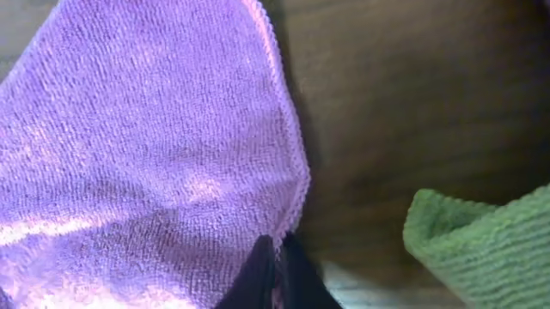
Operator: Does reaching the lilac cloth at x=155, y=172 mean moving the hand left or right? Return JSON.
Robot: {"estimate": "left"}
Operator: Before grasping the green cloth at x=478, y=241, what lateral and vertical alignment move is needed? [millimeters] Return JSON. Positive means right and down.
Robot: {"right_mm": 51, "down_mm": -23}
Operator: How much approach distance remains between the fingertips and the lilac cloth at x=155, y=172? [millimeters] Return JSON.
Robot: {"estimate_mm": 32}
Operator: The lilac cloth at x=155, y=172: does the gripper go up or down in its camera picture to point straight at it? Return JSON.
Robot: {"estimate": "up"}
